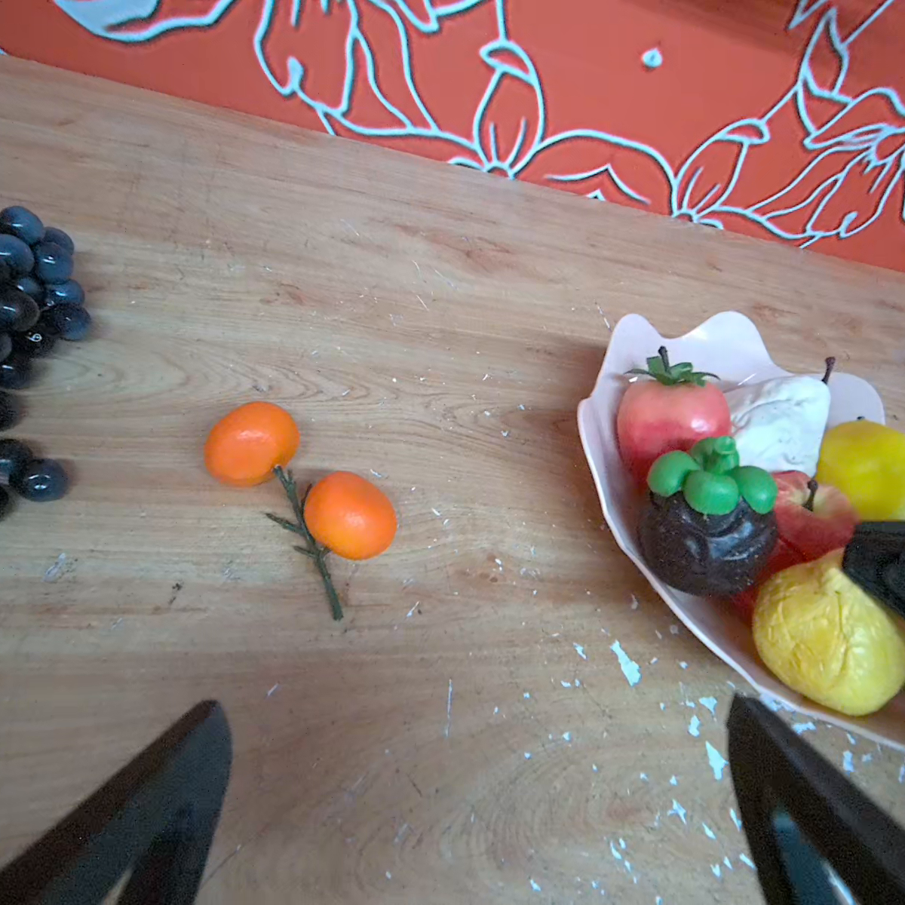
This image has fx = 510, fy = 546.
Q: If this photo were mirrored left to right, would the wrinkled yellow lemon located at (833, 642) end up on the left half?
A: yes
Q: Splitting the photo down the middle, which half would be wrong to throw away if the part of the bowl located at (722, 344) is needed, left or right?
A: right
